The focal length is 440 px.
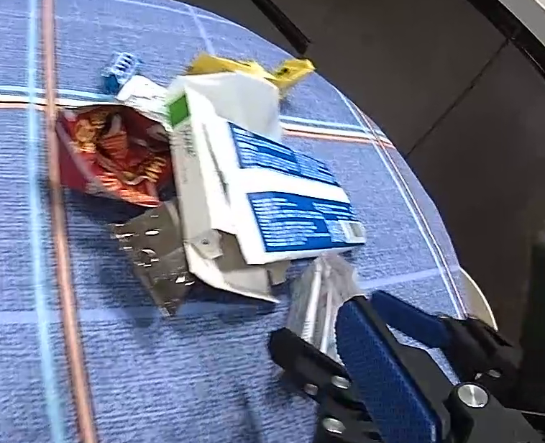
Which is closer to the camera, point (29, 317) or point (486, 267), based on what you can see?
point (29, 317)

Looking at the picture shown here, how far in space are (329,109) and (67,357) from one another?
1.123ft

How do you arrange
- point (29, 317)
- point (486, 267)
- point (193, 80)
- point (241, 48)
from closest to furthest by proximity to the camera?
point (29, 317)
point (193, 80)
point (241, 48)
point (486, 267)

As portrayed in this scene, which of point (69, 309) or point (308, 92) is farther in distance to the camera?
point (308, 92)

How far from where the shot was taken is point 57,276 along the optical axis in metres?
0.201

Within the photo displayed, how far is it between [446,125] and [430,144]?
49mm

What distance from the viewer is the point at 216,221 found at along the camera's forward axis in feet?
0.710

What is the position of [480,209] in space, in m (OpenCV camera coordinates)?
(0.372, -0.014, 0.721)

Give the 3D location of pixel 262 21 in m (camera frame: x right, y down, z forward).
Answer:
(-0.010, -0.485, 1.009)

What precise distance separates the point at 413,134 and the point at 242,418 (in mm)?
694

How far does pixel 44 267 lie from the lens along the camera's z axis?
200 millimetres

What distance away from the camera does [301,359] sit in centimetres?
19.1

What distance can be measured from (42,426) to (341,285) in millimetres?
169

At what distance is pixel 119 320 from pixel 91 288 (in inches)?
0.87

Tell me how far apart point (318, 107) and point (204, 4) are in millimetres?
916

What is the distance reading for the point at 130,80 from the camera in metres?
0.303

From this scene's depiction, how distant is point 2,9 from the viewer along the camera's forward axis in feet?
0.932

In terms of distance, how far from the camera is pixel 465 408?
0.249ft

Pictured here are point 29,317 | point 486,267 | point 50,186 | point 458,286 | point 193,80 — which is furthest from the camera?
point 486,267

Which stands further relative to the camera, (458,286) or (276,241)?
(458,286)

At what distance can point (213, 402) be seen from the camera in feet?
0.687

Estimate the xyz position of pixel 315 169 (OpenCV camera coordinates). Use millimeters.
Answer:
(31, -36, 310)

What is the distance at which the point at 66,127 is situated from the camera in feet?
0.683
